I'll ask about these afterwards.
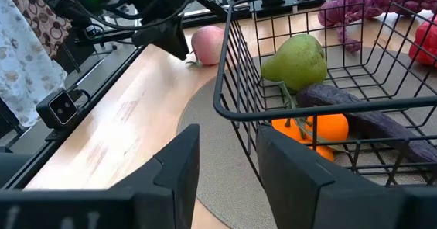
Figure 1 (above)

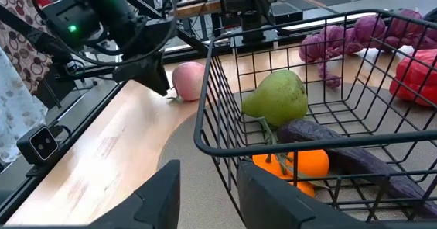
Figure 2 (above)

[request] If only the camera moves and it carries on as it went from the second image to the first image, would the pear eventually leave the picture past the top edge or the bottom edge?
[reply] The top edge.
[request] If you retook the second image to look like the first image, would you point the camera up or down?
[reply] Down.
